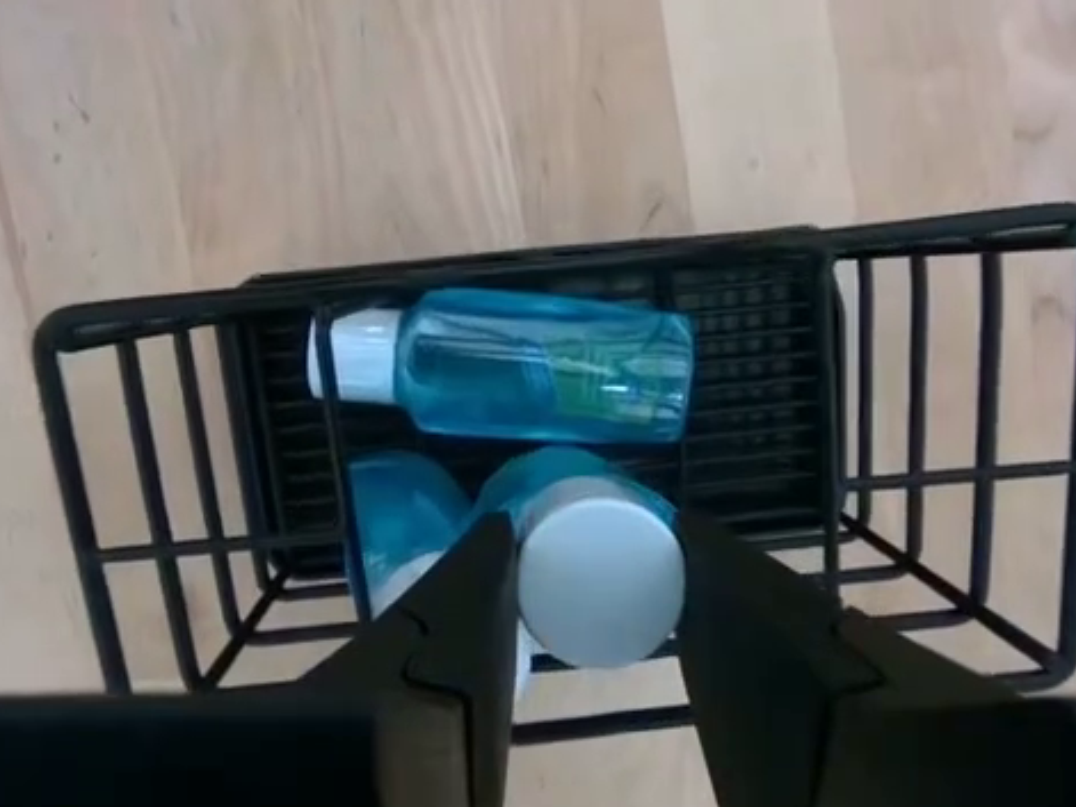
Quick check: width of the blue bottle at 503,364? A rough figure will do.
Approx. 3 centimeters
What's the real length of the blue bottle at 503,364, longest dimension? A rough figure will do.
Approx. 8 centimeters
